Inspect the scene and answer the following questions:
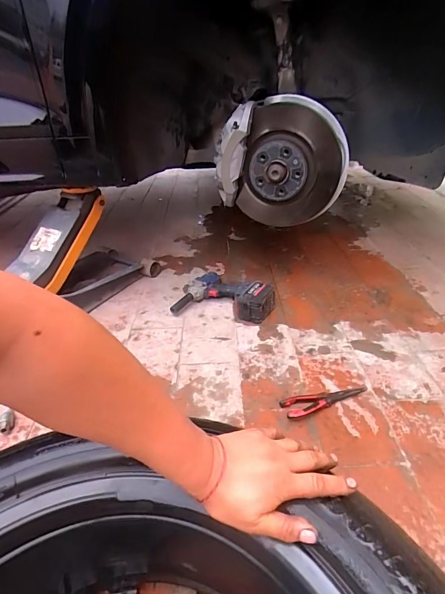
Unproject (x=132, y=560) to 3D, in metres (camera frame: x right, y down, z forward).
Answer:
(-0.117, 0.340, 0.464)

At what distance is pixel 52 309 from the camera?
0.248 metres

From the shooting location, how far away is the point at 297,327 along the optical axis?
3.438 ft

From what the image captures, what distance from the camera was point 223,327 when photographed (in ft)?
3.477

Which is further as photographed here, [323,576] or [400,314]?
[400,314]

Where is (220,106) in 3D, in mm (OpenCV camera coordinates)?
(-6, -673, 1266)

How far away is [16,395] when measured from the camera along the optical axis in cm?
24.6

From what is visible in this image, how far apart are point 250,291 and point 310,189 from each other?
34.6 centimetres

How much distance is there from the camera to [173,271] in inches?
53.14

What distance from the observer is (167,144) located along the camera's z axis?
1.280 meters

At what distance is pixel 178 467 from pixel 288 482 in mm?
121

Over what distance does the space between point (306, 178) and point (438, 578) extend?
920 millimetres

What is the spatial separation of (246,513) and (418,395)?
2.090 ft

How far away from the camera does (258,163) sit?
1.028 metres

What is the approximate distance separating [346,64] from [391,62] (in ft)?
0.435

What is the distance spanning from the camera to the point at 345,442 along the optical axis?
0.725 metres

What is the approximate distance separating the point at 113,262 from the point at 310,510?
1201mm

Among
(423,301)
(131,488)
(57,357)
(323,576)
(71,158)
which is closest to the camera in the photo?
(57,357)

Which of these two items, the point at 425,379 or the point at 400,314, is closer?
the point at 425,379

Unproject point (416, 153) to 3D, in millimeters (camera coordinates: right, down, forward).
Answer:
(603, -448, 1116)

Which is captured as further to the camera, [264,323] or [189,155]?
[189,155]

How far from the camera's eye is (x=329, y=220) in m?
1.791

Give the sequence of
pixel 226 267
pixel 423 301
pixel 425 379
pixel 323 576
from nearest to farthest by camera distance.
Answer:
pixel 323 576
pixel 425 379
pixel 423 301
pixel 226 267
